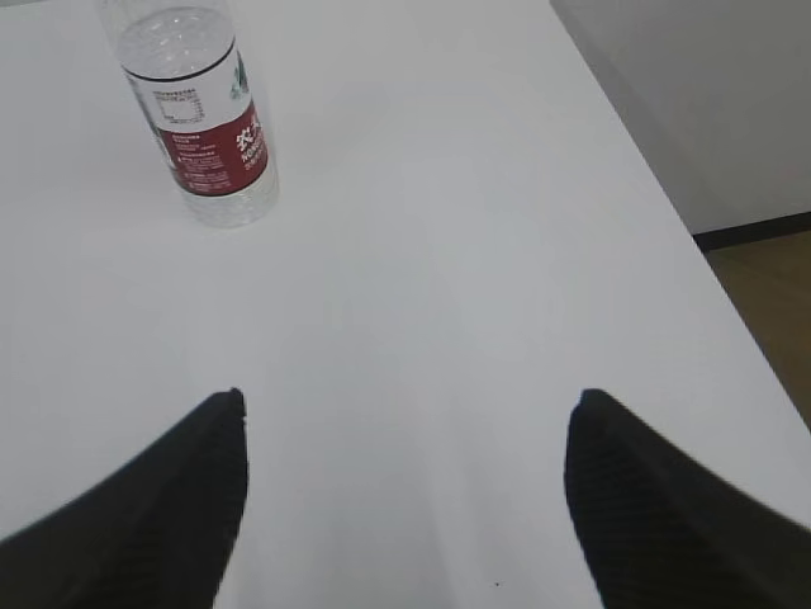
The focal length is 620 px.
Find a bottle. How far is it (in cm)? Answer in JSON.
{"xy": [179, 56], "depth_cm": 31.9}
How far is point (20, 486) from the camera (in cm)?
32.8
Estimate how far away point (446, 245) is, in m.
0.417
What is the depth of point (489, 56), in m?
0.526
